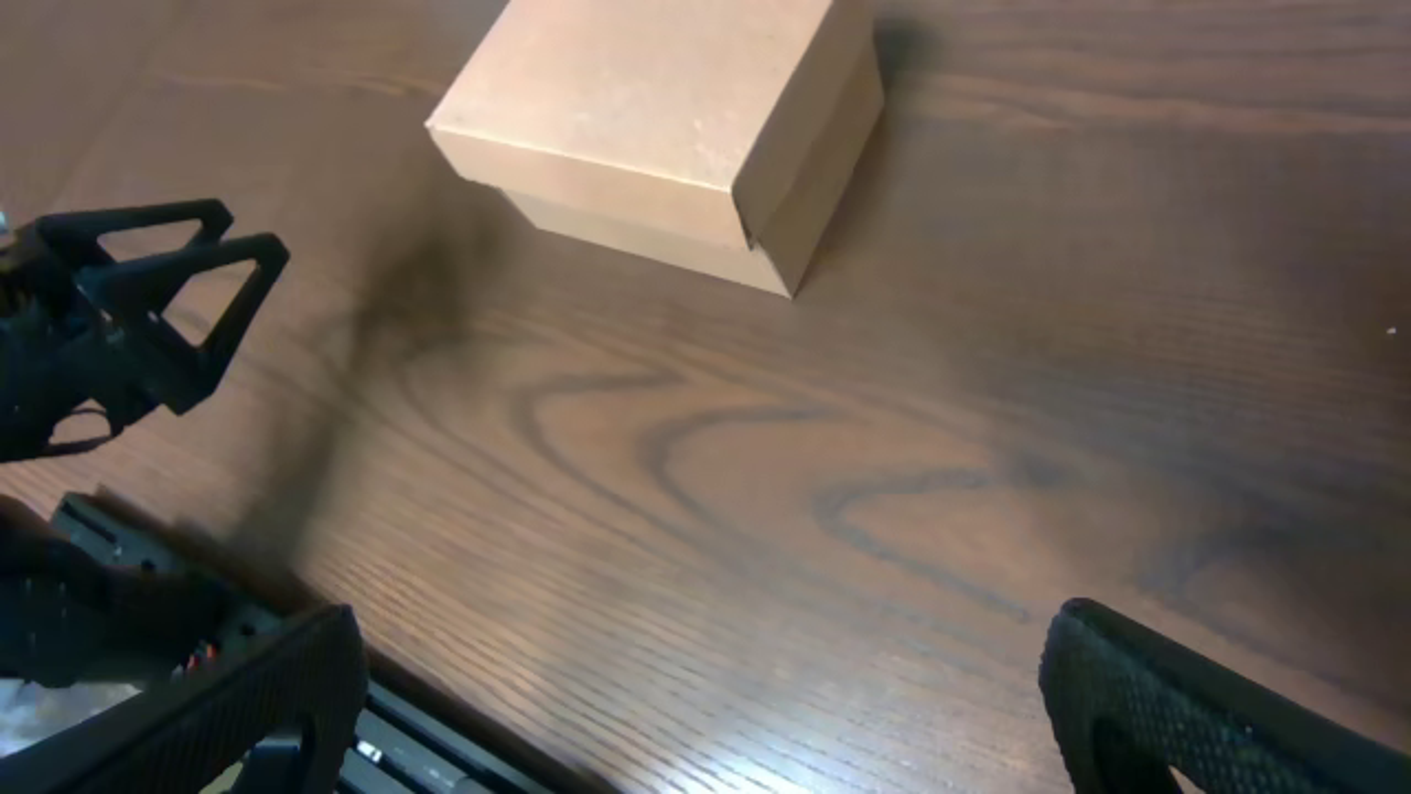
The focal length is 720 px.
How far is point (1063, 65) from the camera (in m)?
0.38
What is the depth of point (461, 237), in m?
0.50
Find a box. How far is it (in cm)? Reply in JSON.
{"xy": [664, 120], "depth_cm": 32.4}
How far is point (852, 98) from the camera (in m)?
0.37
